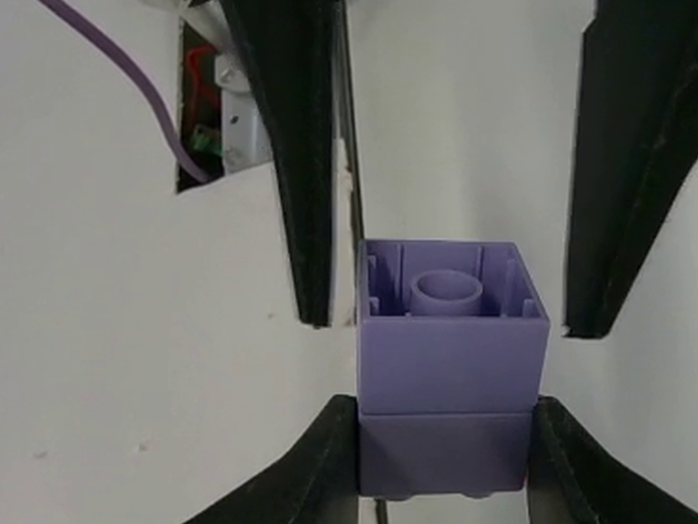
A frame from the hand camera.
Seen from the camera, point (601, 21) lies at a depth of 0.136 meters.
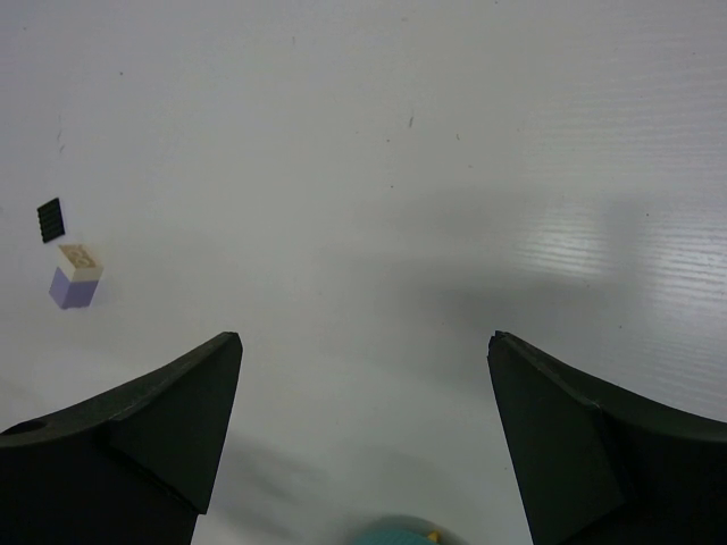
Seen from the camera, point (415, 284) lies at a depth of 0.333 meters.
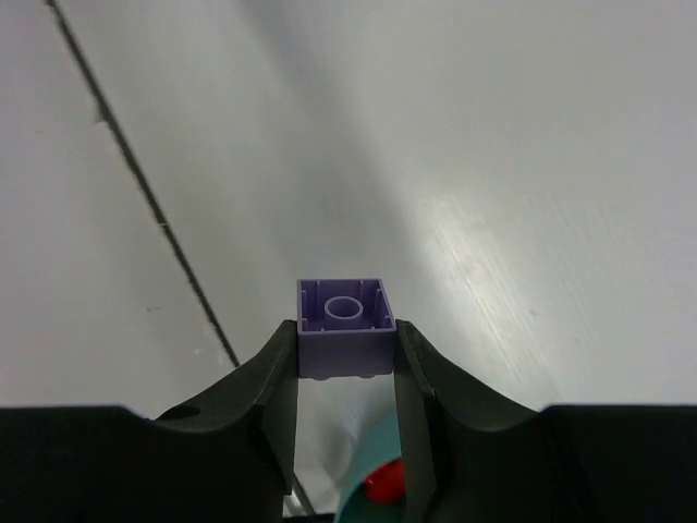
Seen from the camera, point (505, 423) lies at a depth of 0.064 meters.
